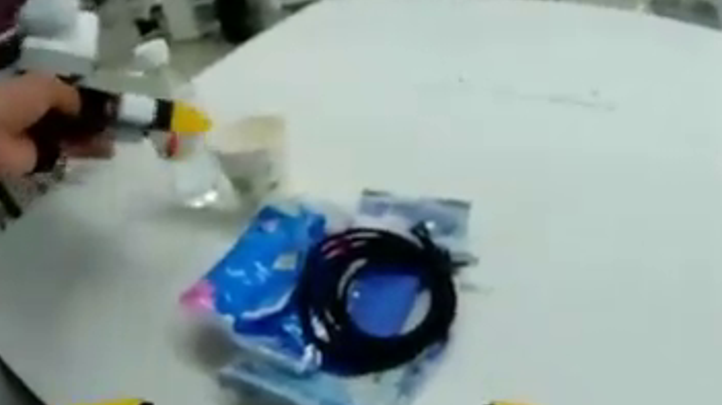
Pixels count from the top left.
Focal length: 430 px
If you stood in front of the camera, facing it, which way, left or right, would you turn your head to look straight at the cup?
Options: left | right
right
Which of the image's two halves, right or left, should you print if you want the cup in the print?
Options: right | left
left
